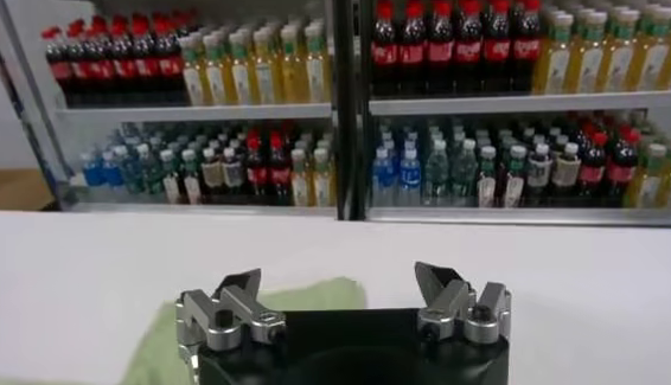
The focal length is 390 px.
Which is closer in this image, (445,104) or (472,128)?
(445,104)

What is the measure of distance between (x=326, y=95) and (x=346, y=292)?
0.848 metres

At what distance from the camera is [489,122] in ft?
4.263

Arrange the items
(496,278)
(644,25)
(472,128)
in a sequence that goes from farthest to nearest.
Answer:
1. (472,128)
2. (644,25)
3. (496,278)

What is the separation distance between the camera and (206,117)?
3.784ft

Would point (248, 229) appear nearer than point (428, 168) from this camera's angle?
Yes

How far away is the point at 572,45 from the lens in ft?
3.271

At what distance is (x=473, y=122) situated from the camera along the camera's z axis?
4.253ft

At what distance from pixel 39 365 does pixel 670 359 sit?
469mm

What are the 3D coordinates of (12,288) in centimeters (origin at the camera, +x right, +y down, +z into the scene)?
(-31.6, 9.4, 37.2)

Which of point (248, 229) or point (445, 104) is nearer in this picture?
point (248, 229)

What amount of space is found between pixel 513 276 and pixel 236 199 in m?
1.051

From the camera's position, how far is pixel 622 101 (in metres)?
1.012

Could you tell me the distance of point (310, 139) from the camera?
4.231 feet

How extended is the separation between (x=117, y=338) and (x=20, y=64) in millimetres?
2169

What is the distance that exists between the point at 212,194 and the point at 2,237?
848mm

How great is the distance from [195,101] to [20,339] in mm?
947

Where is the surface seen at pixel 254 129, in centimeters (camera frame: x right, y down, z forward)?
(-26.8, -20.7, 128.3)

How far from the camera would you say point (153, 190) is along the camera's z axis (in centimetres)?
131.2

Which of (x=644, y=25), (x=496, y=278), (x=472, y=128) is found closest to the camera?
(x=496, y=278)

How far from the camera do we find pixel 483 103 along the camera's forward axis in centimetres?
103.9

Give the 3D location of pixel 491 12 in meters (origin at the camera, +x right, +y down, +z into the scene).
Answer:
(0.401, -0.463, 1.005)

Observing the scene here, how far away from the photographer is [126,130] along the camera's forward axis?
1.461 metres
